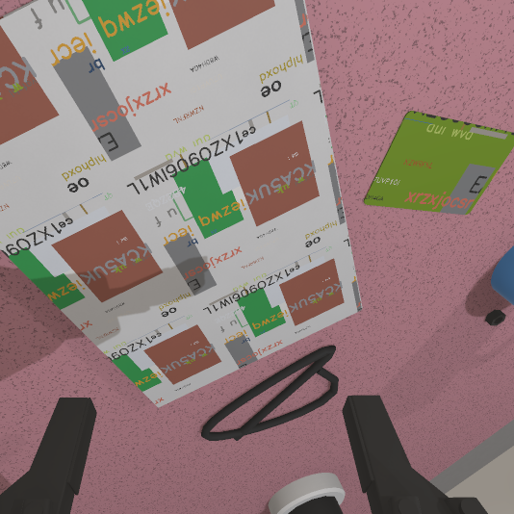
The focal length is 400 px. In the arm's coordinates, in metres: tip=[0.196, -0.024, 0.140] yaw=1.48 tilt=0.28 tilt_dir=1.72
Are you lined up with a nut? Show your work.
Nut: at (495, 318)
Spot straight below the gripper: (167, 242)
Error right in the picture ≈ 0.272 m
Error up in the picture ≈ -0.137 m
Picture right, in the arm's axes = (cos(yaw), sin(yaw)) = (cos(1.48), sin(1.48)) = (0.091, 0.996)
Picture up, in the arm's axes = (-sin(yaw), cos(yaw)) = (-0.996, 0.091)
Move = error right × picture right + error up × picture up = 0.272 × (0.091, 0.996) + (-0.137) × (-0.996, 0.091) = (0.161, 0.258) m
New position = tip + move = (0.196, -0.024) + (0.161, 0.258) = (0.357, 0.234) m
Distance to move = √(0.161² + 0.258²) = 0.304 m
Lined up (within 0.02 m)? 0.304 ≥ 0.02, so no
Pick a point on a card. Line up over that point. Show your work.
Card: at (439, 165)
Spot straight below the gripper: (167, 242)
Error right in the picture ≈ 0.160 m
Error up in the picture ≈ 0.014 m
Picture right, in the arm's axes = (cos(yaw), sin(yaw)) = (cos(1.48), sin(1.48)) = (0.091, 0.996)
Picture up, in the arm's axes = (-sin(yaw), cos(yaw)) = (-0.996, 0.091)
Move = error right × picture right + error up × picture up = 0.160 × (0.091, 0.996) + 0.014 × (-0.996, 0.091) = (0.001, 0.161) m
New position = tip + move = (0.196, -0.024) + (0.001, 0.161) = (0.197, 0.137) m
Distance to move = √(0.001² + 0.161²) = 0.161 m
Lined up before moving (within 0.02 m)? 0.161 ≥ 0.02, so no
